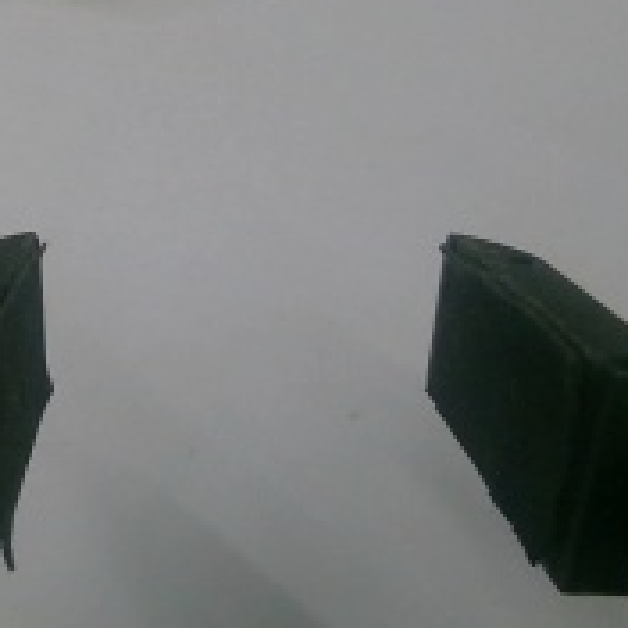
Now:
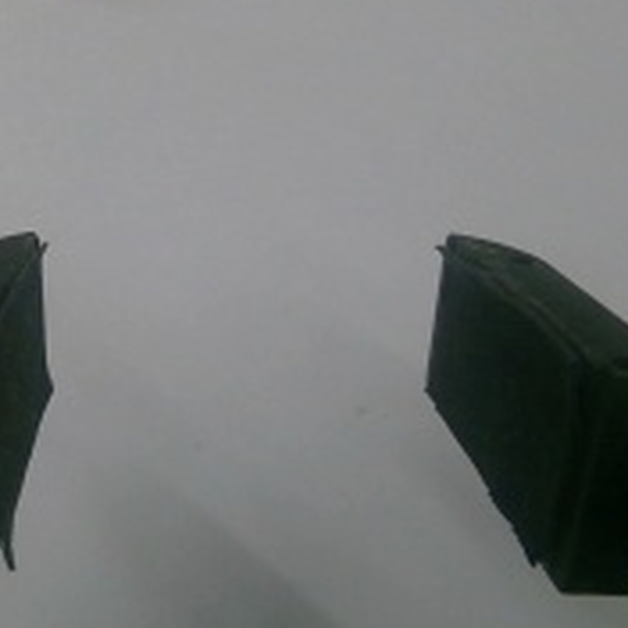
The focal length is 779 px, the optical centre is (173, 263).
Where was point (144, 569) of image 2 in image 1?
[142, 571]
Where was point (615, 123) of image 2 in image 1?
[609, 128]
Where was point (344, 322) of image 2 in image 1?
[341, 326]
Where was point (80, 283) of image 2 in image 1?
[78, 288]
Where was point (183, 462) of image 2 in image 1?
[181, 464]
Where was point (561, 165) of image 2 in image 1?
[557, 170]
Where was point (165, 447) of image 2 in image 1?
[163, 450]
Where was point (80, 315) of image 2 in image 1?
[78, 319]
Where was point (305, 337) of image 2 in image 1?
[302, 340]
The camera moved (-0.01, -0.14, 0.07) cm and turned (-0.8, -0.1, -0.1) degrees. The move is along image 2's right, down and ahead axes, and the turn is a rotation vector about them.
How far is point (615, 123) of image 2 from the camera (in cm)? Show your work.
Same point in image 1: (609, 128)
Lens distortion: small
Without the rotation = (609, 128) rotated by (0.8, 0.1, 0.1) degrees = (612, 117)
Shift in y = 117 − 123 = -6 px, too small to triangulate
Depth by eye ≈ 20.8 cm
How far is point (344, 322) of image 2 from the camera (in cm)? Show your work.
Same point in image 1: (341, 326)
Lens distortion: small
Without the rotation = (341, 326) rotated by (0.8, 0.1, 0.1) degrees = (342, 315)
Shift in y = 315 − 322 = -7 px, too small to triangulate
Depth by eye ≈ 16.9 cm
